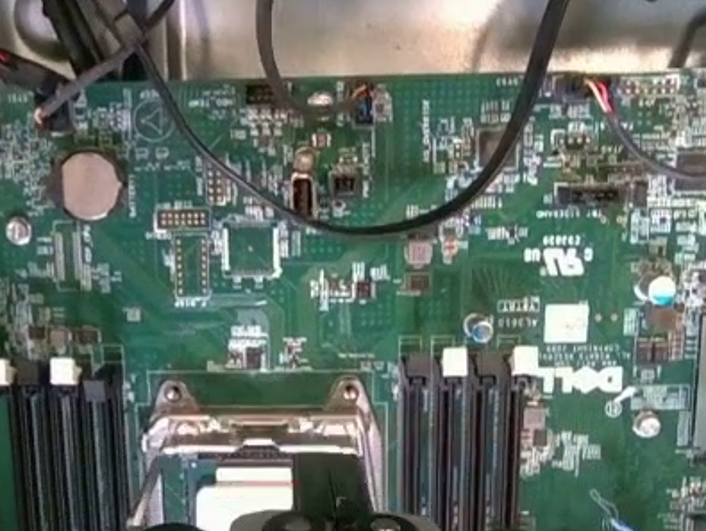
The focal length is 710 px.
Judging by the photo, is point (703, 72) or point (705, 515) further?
point (705, 515)

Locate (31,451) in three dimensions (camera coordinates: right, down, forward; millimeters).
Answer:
(-103, 60, 215)

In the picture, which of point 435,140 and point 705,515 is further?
point 705,515

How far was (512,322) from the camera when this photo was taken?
223 mm

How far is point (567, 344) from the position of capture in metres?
0.225

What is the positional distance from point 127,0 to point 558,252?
15.5 cm

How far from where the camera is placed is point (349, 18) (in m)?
0.220

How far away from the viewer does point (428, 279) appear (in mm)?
218

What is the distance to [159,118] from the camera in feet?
0.679

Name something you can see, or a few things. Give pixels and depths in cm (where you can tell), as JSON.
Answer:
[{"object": "motherboard", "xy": [449, 331], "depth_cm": 22.2}, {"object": "cpu", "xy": [242, 505]}, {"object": "socket", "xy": [258, 428], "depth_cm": 21.7}]

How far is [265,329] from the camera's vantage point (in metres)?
0.218

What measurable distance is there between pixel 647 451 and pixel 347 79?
0.489 feet

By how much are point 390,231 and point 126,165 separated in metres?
0.082

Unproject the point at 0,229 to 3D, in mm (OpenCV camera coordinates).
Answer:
(-110, -11, 208)

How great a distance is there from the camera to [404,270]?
21.8 centimetres

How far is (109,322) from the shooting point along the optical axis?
215 millimetres

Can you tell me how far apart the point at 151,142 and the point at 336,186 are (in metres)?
0.058
